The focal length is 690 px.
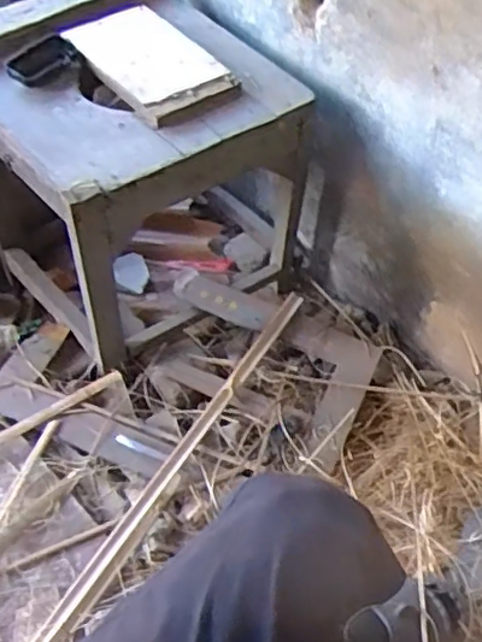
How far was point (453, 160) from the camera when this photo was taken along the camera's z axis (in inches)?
39.31

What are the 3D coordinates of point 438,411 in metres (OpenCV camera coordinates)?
(0.339, 0.155, 1.162)

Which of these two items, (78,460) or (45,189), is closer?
(45,189)

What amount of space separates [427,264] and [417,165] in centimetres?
21.3

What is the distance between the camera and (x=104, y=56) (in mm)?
1113

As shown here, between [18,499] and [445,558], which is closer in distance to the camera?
[445,558]

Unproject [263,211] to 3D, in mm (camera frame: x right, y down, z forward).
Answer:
(48, -218, 1444)

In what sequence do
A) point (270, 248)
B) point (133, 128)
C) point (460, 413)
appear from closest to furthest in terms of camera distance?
point (133, 128), point (460, 413), point (270, 248)

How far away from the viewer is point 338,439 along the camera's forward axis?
1122 mm

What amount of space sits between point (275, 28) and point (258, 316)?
18.49 inches

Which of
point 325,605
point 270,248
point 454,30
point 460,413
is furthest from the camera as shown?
point 270,248

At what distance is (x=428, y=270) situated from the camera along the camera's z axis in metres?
1.251

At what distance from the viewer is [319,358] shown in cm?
123.1

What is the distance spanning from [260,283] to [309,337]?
17.3 cm

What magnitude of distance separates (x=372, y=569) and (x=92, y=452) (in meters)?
0.671

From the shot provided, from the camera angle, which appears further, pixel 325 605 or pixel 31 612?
pixel 31 612

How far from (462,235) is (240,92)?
1.375ft

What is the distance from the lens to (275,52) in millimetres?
1175

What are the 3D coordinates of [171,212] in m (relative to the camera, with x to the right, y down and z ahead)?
(-0.139, -0.218, 1.471)

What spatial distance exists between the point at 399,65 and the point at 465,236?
295 millimetres

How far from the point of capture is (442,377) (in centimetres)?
123.7

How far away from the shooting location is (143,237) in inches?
58.20

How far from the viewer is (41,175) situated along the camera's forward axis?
3.194ft
